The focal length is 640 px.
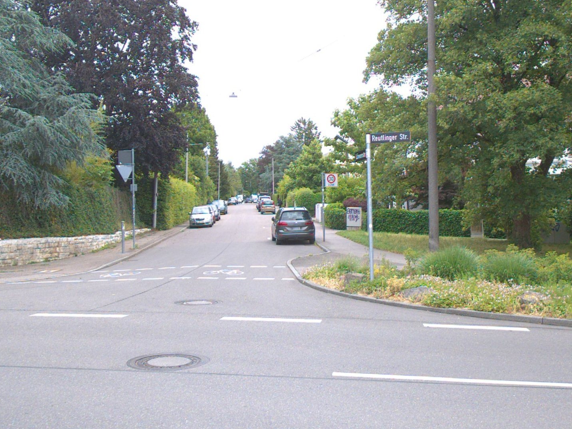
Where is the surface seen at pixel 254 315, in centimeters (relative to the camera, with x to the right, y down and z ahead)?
(-48, 149, 1005)

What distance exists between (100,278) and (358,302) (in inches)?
347

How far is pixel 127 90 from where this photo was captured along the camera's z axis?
120 ft

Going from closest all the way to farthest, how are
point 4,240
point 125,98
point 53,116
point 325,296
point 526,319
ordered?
1. point 526,319
2. point 325,296
3. point 4,240
4. point 53,116
5. point 125,98

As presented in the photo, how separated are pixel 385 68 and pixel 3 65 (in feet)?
46.2

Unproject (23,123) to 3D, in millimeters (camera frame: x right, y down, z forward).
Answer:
(-9503, -3162, 23916)

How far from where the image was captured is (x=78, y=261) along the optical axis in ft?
79.0

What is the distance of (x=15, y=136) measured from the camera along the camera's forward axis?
21897mm

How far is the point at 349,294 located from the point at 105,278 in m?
8.07

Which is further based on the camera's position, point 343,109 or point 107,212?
point 343,109

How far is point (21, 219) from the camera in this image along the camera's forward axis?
23374 mm

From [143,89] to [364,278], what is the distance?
30337mm

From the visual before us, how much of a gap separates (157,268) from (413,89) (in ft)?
39.3

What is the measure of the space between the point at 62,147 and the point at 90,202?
7436 mm

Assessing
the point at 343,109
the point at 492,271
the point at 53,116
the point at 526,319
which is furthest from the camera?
the point at 343,109

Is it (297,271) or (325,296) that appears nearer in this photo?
(325,296)

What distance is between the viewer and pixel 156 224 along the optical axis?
1729 inches

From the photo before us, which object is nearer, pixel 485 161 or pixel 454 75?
pixel 485 161

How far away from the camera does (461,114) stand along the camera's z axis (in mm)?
20422

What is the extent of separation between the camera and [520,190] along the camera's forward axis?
22482 mm

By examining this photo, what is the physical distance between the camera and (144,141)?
3711 centimetres

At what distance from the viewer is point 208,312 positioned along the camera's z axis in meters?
10.5

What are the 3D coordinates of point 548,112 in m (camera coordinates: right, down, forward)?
(8.92, -3.29, 21.35)
